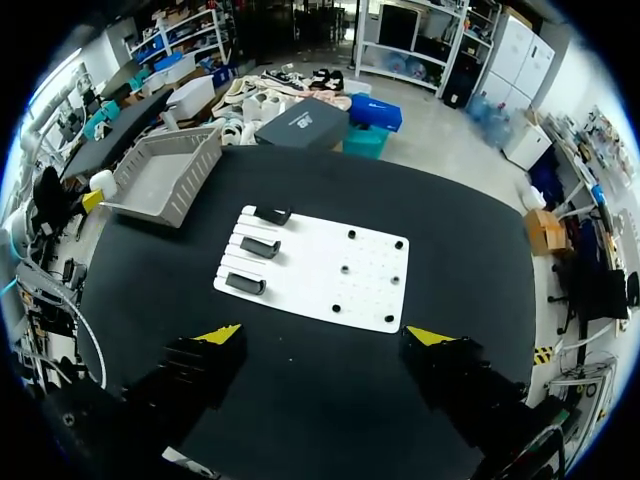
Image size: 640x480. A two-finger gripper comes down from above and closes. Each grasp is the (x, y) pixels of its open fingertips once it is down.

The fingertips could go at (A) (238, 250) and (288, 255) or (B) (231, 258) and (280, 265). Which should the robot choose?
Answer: A

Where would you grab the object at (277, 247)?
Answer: [[258, 263], [267, 239]]

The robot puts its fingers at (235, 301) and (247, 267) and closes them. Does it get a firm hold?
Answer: Yes

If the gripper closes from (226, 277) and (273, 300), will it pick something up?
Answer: Yes

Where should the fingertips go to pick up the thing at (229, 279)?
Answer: [[245, 299], [254, 273]]

